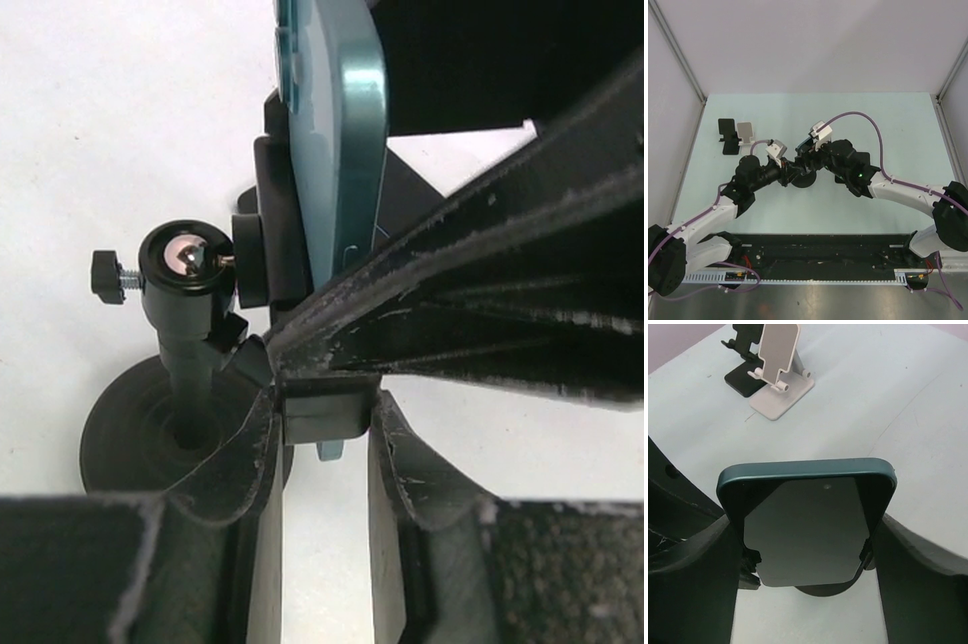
lateral correction for the black phone stand at [186, 267] (m): left 0.051
forward gap from the jaw tips along the tool axis to the black phone stand at [186, 267] (m): 0.050
